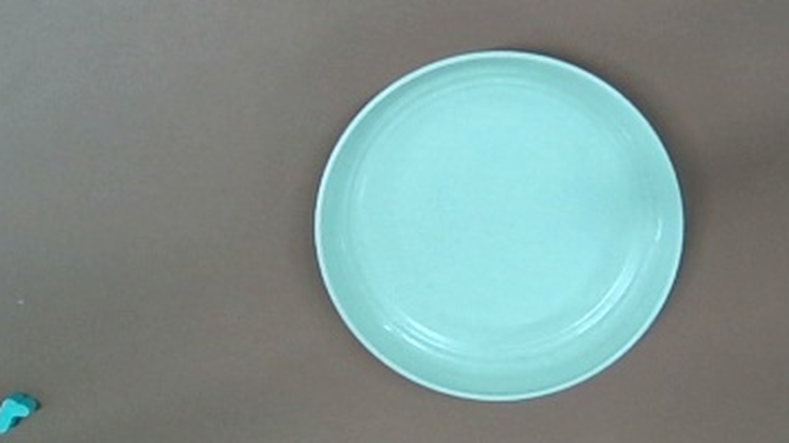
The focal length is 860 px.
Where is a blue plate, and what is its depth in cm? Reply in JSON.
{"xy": [499, 213], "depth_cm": 48.1}
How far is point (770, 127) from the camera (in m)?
0.473
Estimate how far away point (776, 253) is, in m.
0.495
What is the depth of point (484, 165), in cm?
47.3
